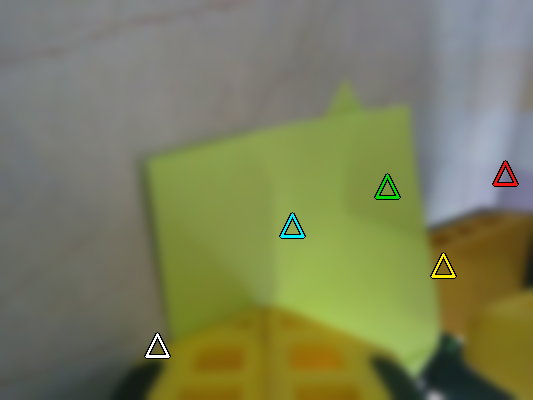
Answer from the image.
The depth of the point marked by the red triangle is 51.3 cm.
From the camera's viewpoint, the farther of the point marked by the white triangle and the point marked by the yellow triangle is the point marked by the yellow triangle.
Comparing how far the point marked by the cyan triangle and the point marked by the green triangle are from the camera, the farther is the point marked by the green triangle.
